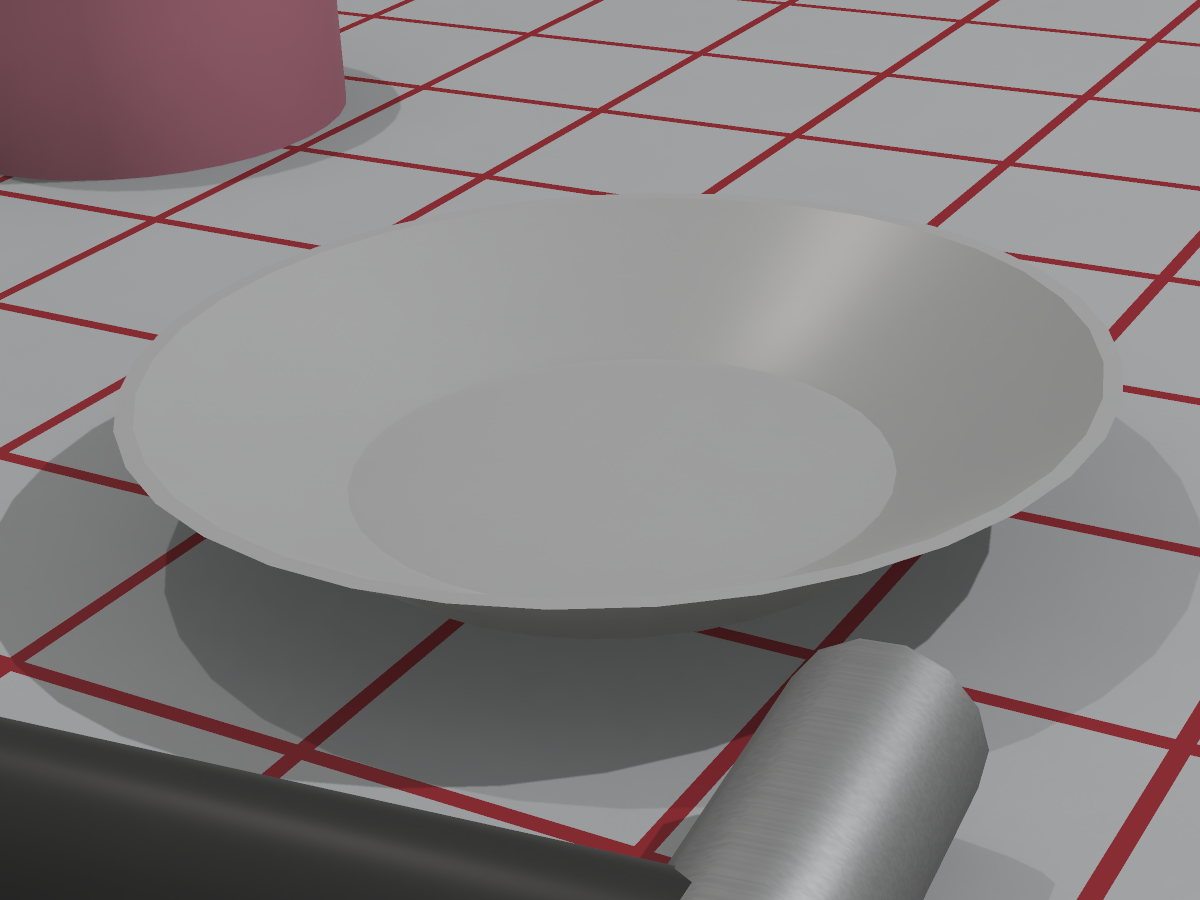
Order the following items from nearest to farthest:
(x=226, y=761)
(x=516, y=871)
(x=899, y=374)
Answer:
(x=516, y=871) → (x=226, y=761) → (x=899, y=374)

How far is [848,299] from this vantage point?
16.38 inches

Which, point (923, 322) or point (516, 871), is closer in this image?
point (516, 871)

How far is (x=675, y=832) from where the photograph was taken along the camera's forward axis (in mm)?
293

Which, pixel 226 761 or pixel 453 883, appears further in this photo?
pixel 226 761

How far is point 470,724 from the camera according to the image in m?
0.319

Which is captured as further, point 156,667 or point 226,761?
point 156,667

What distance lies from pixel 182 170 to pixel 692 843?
32.9cm

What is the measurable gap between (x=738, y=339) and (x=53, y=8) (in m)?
0.199

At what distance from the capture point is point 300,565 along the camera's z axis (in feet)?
1.028

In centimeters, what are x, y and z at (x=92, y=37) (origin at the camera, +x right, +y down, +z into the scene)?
(-11.7, -9.5, 52.5)

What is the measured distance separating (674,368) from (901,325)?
42 mm

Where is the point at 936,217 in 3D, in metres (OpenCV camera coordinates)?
(0.072, -0.050, 0.491)

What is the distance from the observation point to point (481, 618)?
33.1cm

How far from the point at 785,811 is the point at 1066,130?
32.3 cm

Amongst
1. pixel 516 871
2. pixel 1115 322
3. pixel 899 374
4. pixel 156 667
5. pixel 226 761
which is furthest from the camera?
pixel 1115 322

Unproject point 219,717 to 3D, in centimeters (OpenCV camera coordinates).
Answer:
(-5.4, 3.8, 32.3)

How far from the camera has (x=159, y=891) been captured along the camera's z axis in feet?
0.840

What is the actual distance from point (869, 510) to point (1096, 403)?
39 millimetres

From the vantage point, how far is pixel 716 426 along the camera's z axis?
1.288 feet

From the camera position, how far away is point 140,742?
0.319 meters

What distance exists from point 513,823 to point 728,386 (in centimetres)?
13.0

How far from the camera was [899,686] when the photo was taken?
0.900ft
